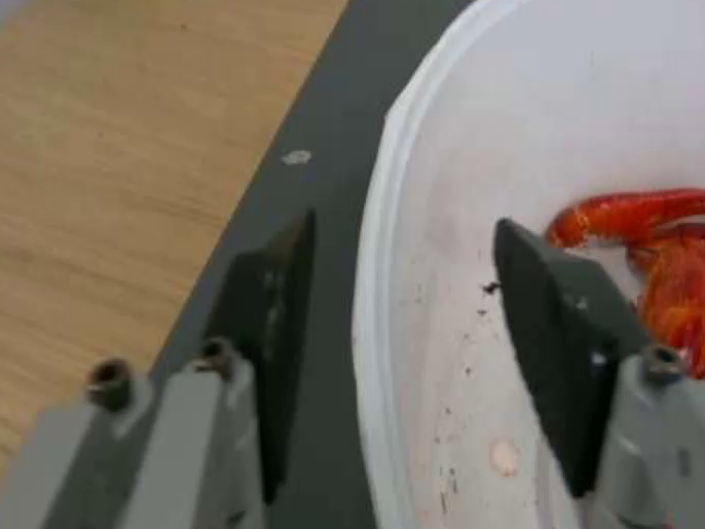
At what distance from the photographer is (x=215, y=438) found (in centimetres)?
7.2

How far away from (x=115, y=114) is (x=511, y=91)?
21.1 centimetres

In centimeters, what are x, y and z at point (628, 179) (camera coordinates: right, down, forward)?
(10.9, -2.5, 19.3)

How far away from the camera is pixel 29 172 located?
0.809 ft

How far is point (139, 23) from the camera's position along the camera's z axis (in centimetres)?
31.8

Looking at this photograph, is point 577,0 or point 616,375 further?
point 577,0

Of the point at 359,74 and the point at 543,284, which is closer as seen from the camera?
the point at 543,284

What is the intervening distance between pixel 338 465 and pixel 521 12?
124 millimetres

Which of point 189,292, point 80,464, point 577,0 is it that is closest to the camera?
point 80,464

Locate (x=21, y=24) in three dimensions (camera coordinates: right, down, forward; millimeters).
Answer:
(-211, -115, 318)

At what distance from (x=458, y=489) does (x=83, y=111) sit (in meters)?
0.241

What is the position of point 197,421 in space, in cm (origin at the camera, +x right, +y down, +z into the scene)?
(-2.2, 1.7, 7.1)

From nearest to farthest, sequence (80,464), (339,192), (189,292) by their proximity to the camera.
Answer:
(80,464)
(189,292)
(339,192)

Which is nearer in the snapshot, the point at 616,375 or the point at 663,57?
the point at 616,375

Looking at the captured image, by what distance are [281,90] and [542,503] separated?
0.668ft

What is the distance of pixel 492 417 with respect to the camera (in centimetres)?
17.8

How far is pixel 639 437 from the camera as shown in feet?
0.253

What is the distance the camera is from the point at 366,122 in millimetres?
260

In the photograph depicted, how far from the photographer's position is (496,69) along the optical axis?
15.3 cm

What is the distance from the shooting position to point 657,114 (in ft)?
0.584

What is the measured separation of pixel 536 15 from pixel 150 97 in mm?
210

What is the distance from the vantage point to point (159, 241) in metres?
0.223

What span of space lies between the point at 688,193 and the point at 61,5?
37.0 centimetres
